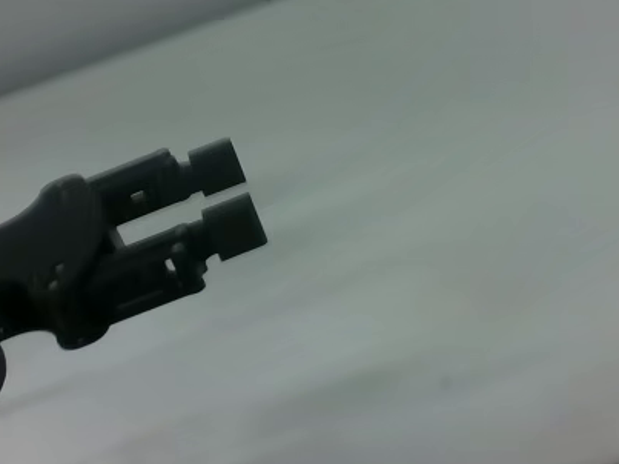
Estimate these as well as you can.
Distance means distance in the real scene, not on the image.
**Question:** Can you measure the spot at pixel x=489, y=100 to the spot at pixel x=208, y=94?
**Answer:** About 185 millimeters, straight-line.

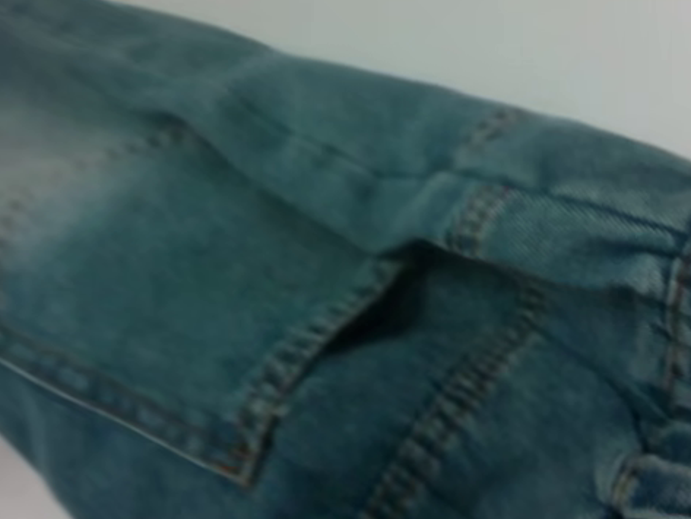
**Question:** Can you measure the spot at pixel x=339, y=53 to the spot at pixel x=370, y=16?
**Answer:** About 23 millimeters, straight-line.

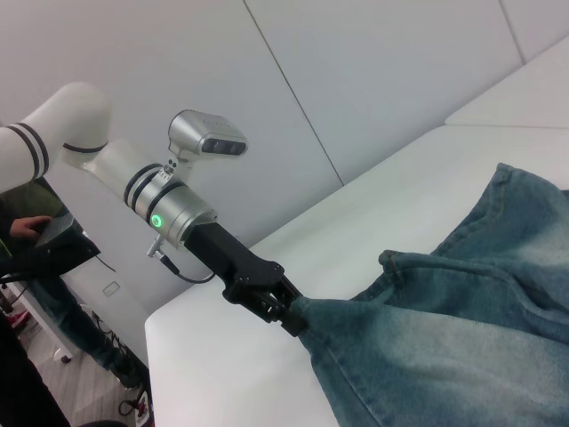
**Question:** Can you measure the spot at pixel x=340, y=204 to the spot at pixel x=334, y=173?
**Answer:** About 88 millimeters, straight-line.

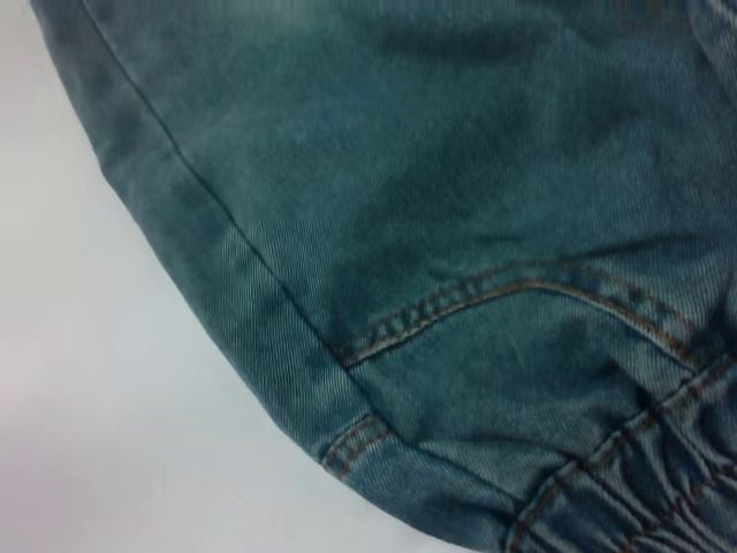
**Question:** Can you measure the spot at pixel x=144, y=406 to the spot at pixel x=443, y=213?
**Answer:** About 136 millimeters, straight-line.

